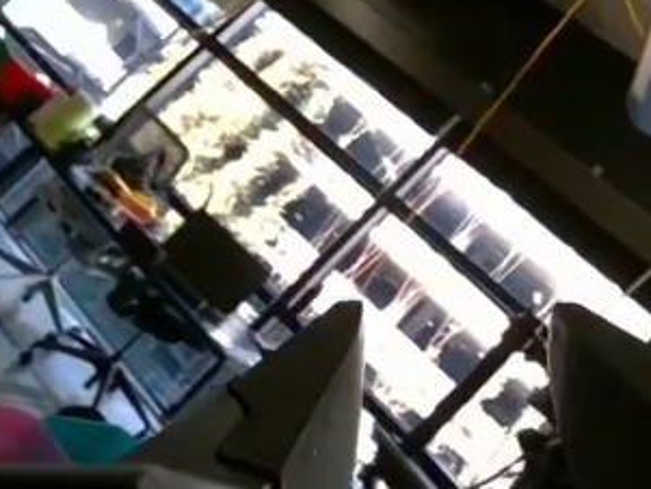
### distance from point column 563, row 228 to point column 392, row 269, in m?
About 0.90 metres

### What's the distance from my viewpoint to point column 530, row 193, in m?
About 3.56 metres

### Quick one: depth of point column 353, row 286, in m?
About 3.61 metres

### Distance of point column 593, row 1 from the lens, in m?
About 3.33 metres

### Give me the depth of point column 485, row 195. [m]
About 3.59 metres

